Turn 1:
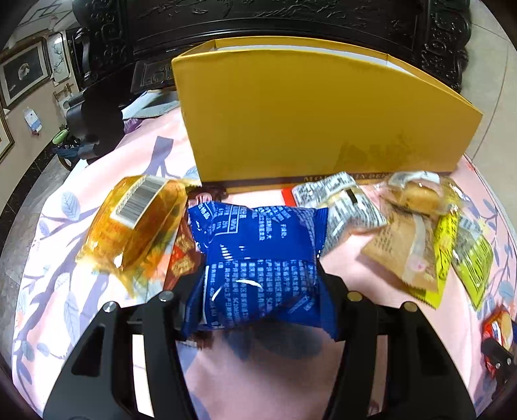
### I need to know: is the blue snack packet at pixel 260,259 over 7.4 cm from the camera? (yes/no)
Yes

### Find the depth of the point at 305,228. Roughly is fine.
11 cm

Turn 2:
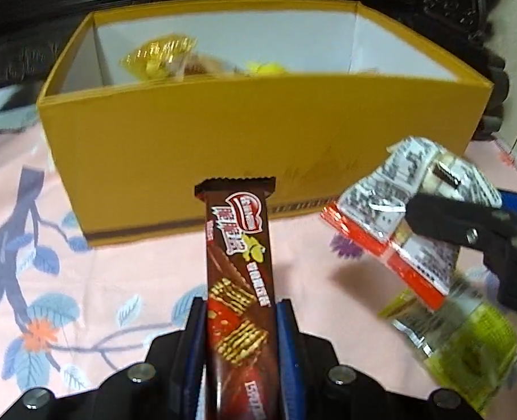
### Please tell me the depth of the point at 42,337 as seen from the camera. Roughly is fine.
18 cm

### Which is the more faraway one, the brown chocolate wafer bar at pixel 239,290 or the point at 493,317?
The point at 493,317

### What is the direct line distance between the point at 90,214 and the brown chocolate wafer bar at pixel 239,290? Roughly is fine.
14 cm

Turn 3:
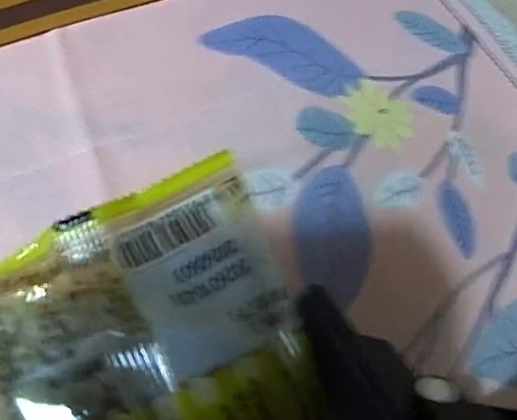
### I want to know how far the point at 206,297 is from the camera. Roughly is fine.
10 cm

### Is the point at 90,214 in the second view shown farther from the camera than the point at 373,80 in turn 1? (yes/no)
Yes

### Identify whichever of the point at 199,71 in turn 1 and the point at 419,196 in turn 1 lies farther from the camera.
The point at 419,196 in turn 1

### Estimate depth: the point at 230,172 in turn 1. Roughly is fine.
16 cm

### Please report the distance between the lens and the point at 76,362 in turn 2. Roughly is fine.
17 cm

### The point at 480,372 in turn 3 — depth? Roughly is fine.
14 cm

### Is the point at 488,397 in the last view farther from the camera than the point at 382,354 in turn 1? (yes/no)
Yes

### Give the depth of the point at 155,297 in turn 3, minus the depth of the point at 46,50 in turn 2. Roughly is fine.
-24 cm

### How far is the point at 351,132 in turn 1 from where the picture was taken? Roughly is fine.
13 cm

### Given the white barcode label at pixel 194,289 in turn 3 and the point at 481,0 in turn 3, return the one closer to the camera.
The white barcode label at pixel 194,289 in turn 3

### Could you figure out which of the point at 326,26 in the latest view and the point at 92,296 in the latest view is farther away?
The point at 326,26 in the latest view

